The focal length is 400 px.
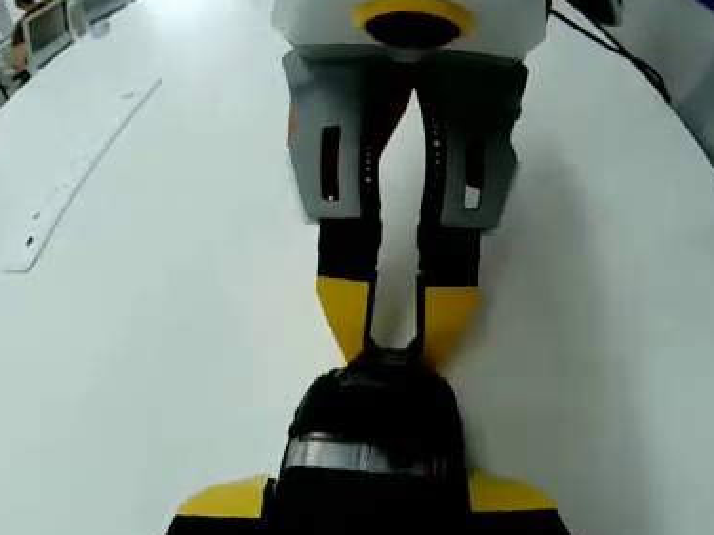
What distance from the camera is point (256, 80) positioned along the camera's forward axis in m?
0.370

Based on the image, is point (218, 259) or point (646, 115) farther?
point (646, 115)

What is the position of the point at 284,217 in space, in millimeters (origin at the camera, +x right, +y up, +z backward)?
(-45, 31, -246)

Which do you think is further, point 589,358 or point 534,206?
point 534,206

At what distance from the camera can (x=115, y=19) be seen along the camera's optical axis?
0.823m

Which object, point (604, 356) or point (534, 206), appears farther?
point (534, 206)

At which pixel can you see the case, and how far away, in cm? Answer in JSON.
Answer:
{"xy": [370, 465], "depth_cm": 8.0}

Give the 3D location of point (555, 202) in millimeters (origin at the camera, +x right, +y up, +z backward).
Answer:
(124, 42, -230)

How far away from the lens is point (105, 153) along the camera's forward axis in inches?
13.31

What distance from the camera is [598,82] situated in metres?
0.325

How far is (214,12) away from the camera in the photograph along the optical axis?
0.596 m

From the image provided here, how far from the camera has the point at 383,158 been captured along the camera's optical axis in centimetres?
26.8

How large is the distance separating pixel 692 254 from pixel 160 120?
18.26 inches

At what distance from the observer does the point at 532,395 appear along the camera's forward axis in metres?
0.164

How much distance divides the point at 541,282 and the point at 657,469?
116 mm

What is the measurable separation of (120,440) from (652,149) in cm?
42.1

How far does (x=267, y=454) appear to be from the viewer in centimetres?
16.2

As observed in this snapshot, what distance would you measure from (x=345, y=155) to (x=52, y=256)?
0.900ft
